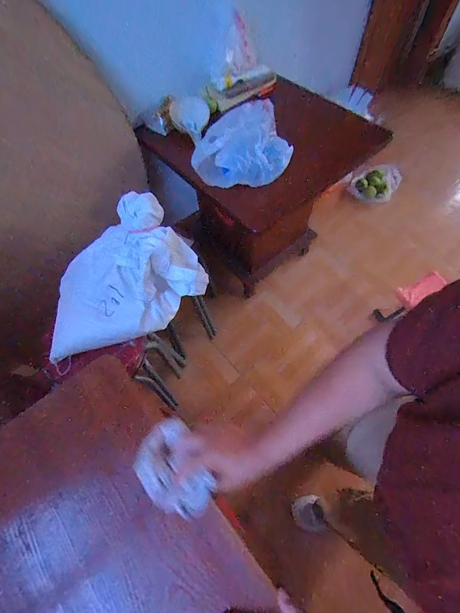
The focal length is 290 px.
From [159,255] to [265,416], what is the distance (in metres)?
0.949

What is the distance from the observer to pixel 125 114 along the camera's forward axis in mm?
933

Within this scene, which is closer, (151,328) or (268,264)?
(151,328)

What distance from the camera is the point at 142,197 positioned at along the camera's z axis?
67.4 centimetres

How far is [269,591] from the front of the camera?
0.371 m

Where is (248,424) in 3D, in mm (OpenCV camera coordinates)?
(78, 505, 1238)

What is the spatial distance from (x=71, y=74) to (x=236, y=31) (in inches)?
19.06

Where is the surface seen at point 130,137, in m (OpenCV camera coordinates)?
(-0.342, -0.584, 0.998)

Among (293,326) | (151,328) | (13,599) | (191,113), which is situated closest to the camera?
(13,599)

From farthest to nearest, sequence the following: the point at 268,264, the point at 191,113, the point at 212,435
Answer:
the point at 268,264 → the point at 212,435 → the point at 191,113

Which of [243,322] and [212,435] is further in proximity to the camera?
[243,322]

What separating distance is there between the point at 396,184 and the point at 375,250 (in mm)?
457

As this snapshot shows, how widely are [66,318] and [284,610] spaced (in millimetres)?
697

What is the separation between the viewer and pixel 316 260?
1.369 m

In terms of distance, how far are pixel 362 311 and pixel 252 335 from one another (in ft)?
1.865

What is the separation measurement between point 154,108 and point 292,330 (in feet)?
3.720

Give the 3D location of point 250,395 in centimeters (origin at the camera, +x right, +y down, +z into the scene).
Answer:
(9.3, 40.6, 131.2)

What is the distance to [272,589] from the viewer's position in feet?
1.216

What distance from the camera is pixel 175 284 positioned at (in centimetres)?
68.3

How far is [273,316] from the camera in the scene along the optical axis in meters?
1.494

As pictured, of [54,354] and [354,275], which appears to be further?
[354,275]

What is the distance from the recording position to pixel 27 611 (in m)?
0.374

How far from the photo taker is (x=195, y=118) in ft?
3.069
